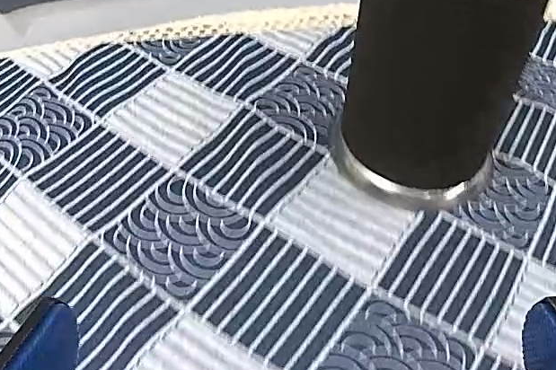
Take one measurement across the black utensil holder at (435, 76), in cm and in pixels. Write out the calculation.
True span ≈ 9.7 cm
Edge pixels: (354, 46), (519, 76)
Span in pixels = √((519 − 354)² + (76 − 46)²) = 168 px
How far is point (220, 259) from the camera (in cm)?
32.1
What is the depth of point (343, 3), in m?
0.52
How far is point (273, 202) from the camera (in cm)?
35.0
